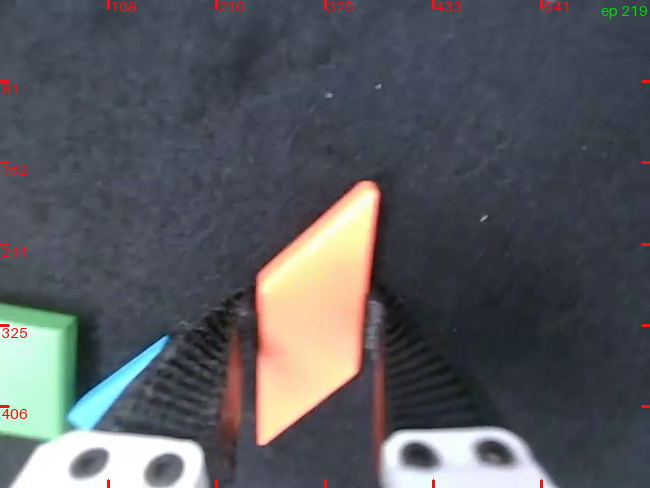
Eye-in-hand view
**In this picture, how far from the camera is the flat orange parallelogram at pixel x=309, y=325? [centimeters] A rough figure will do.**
Its depth is about 12 cm.

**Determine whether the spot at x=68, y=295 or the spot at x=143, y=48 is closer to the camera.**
The spot at x=143, y=48 is closer to the camera.

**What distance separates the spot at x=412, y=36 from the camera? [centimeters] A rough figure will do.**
It's about 10 cm away.

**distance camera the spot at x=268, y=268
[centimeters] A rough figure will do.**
About 12 cm from the camera.

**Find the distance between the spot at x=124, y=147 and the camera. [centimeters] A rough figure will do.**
That's 11 cm.

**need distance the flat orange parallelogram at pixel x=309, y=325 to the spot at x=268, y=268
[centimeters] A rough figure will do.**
About 2 cm, straight-line.

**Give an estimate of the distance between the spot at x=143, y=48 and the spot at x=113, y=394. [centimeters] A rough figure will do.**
Estimated: 9 cm.

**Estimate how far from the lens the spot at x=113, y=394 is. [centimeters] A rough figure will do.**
12 cm.

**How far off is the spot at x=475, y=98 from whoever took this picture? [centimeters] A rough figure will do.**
It's 11 cm away.

